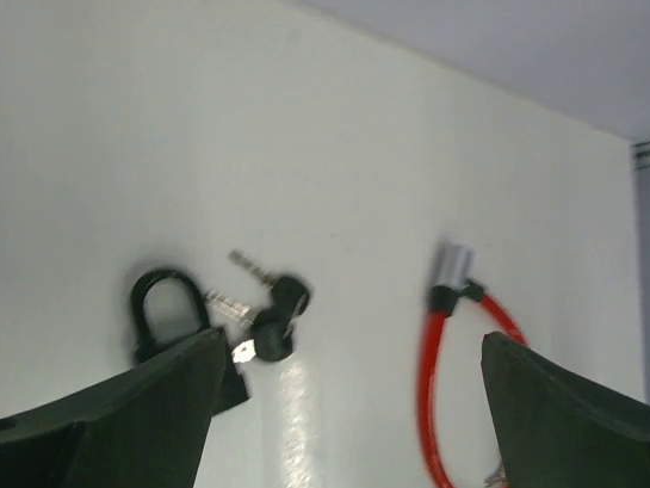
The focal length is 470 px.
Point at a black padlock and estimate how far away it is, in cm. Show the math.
Location: (233, 393)
Edge pixels: (134, 322), (199, 289)
Apparent span = √((199 - 134)² + (322 - 289)²) = 73 px
Real span ≈ 3.9 cm
Distance from the camera = focal length · real span / apparent span = 470 · 3.9 / 73 = 25.1 cm
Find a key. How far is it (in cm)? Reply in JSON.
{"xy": [289, 291], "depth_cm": 31.3}
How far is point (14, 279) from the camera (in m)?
0.229
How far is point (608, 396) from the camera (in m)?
0.093
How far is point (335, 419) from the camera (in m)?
0.339
